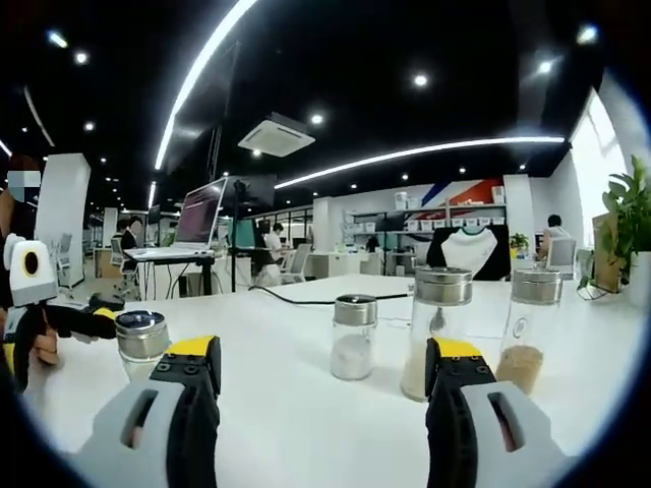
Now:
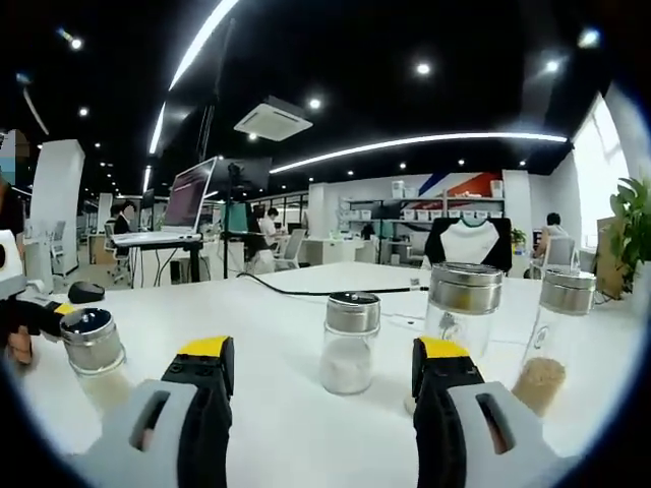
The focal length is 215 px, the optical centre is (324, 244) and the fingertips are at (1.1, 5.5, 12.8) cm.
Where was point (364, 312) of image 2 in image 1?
[364, 309]
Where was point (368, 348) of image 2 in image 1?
[369, 341]
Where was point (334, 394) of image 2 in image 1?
[341, 380]
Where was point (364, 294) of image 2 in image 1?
[364, 296]
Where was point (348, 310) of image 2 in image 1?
[350, 308]
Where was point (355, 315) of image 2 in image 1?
[356, 311]
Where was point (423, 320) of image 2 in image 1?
[412, 316]
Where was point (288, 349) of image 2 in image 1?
[300, 348]
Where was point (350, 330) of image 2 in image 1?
[353, 324]
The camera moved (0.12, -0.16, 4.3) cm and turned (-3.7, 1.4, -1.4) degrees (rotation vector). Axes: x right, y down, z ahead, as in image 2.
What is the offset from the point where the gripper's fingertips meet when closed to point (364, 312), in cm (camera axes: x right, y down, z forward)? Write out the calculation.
In image 1: (364, 309)
Lens distortion: small
Without the rotation = (364, 309) rotated by (3.7, -1.4, 1.4) degrees = (357, 295)
Shift in y = 295 - 312 = -17 px
Pixels from centre = 295 - 244 = 51 px
Depth = (focal length * move down - pixels from centre * move ahead) / shift = (215 * (-0.16) - 51 * 4.3) / (-17) = (-34.4 - 219.3) / (-17) = -253.7 / (-17) = 14.9 cm
Right of the camera ~ 2.9 cm
Down from the camera ~ 5.0 cm
From the fingertips = (right, down, depth) - fingertips = (2.9, 5.0, 14.9) - (1.1, 5.5, 12.8) = (1.8, -0.5, 2.1) cm
Would the fingertips close on that exact spot? no
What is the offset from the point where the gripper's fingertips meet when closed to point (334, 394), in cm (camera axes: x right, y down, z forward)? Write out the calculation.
In image 1: (341, 380)
Lens distortion: too large to triangulate
Depth ~ 15.4 cm
Right of the camera ~ 0.9 cm
Down from the camera ~ 13.2 cm
From the fingertips = (right, down, depth) - fingertips = (0.9, 13.2, 15.4) - (1.1, 5.5, 12.8) = (-0.2, 7.7, 2.6) cm
Would the fingertips close on that exact spot? no
